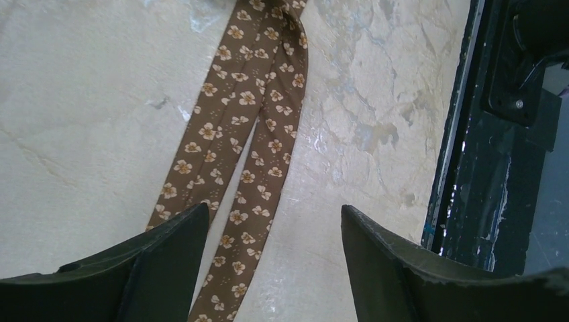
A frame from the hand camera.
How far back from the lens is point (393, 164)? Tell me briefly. The depth at point (393, 164) is 0.271 m.
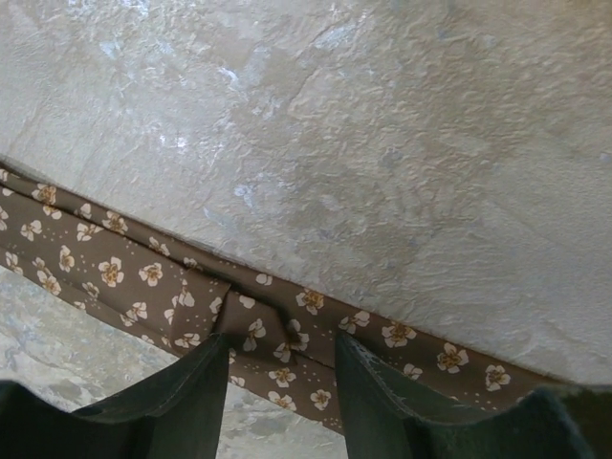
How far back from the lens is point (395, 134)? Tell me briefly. The depth at point (395, 134) is 0.119 m.
